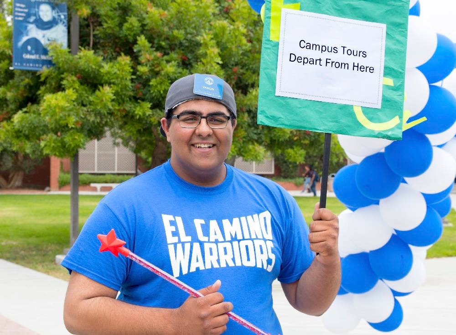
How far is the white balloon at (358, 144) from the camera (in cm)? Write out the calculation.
Endpoints: (340, 144), (380, 149)
True span: about 29.8 cm
Span in the image = sqrt((380 - 340)^2 + (149 - 144)^2) = 40 px
Focal length: about 580 px
Depth = focal length * true span / span in the image = 580 * 29.8 / 40 = 432.1 cm
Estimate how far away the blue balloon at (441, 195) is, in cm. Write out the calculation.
Endpoints: (423, 196), (454, 185)
True span: about 24.9 cm
Span in the image = sqrt((454 - 423)^2 + (196 - 185)^2) = 33 px
Depth = focal length * true span / span in the image = 580 * 24.9 / 33 = 437.6 cm
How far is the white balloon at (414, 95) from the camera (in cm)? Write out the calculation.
Endpoints: (415, 68), (414, 116)
True span: about 32.4 cm
Span in the image = sqrt((415 - 414)^2 + (116 - 68)^2) = 48 px
Depth = focal length * true span / span in the image = 580 * 32.4 / 48 = 391.5 cm
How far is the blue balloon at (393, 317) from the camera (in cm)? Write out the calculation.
Endpoints: (373, 328), (400, 303)
True span: about 28.3 cm
Span in the image = sqrt((400 - 373)^2 + (328 - 303)^2) = 37 px
Depth = focal length * true span / span in the image = 580 * 28.3 / 37 = 443.6 cm
